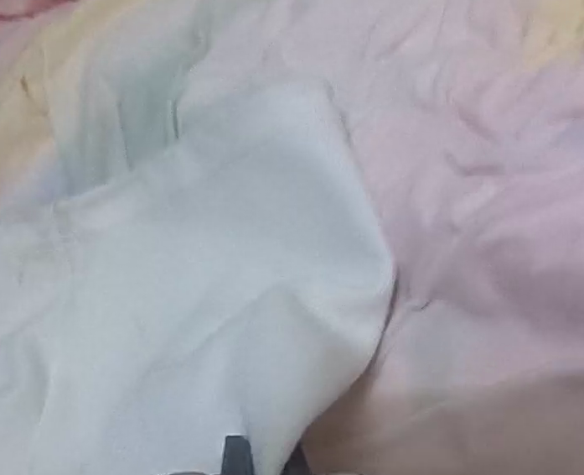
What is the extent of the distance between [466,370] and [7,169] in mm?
334

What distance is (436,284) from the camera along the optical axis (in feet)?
0.636

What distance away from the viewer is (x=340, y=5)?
31.5 cm

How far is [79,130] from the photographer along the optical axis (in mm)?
365

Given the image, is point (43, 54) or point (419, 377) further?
point (43, 54)

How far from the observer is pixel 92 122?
1.181 ft

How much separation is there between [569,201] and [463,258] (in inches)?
1.49

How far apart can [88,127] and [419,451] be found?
10.91 inches

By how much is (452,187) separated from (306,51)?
0.130 meters

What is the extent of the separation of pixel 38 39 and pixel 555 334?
1.576 feet

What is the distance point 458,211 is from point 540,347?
0.053 meters

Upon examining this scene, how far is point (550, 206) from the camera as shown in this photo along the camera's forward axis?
0.181 metres

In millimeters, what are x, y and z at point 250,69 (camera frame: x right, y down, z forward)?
(-20, -86, 312)

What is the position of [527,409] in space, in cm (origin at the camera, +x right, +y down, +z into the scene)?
(6.7, 4.7, 16.3)

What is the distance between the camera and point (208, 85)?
317 mm

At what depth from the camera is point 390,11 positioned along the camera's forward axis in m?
0.293

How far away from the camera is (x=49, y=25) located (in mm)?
498

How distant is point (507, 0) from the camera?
25.4 centimetres

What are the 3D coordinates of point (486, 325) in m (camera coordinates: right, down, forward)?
(0.059, 0.025, 0.180)
